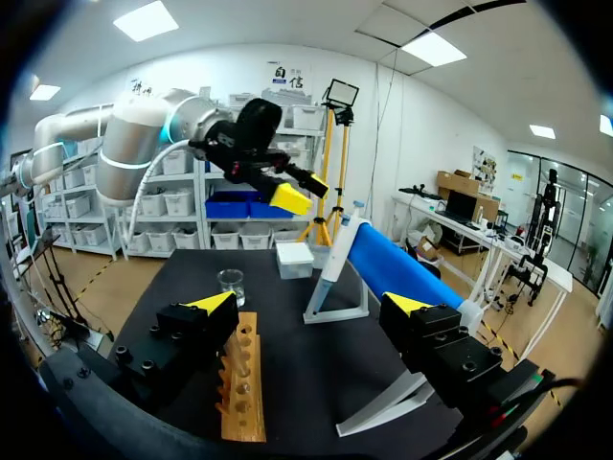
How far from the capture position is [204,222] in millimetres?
1798

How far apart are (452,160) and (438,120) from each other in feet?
2.53

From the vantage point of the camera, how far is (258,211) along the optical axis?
5.975 ft

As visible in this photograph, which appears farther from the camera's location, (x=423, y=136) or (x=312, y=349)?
(x=423, y=136)

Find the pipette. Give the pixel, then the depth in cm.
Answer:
[334, 257], 33.3 cm

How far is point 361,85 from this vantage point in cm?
214.4

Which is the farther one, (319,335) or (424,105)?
(424,105)

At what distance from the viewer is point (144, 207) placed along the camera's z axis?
62.24 inches

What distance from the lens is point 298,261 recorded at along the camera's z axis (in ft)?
1.99

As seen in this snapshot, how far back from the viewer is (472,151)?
2.86 meters

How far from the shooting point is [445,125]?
2567 millimetres

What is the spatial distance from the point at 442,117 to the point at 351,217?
356.1 cm

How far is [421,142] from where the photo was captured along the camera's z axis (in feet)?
8.47

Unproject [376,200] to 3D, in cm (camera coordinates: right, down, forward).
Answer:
(92.8, -32.1, 271.8)

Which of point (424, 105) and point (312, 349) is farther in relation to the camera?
point (424, 105)

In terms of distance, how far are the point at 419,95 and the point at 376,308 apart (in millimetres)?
3231

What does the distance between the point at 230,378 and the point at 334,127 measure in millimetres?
2464

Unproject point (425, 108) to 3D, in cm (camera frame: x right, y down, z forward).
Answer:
(180.4, -179.8, 241.5)
